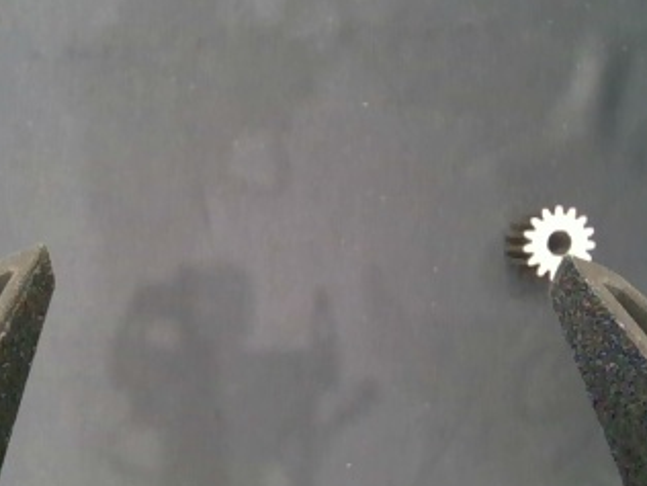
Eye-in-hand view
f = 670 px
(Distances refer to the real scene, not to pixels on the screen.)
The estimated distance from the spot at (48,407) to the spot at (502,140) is 32cm.
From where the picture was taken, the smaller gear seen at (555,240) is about 41cm away.
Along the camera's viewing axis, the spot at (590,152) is 43cm out.
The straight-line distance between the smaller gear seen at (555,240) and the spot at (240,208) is 19cm.
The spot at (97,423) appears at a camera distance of 38cm.
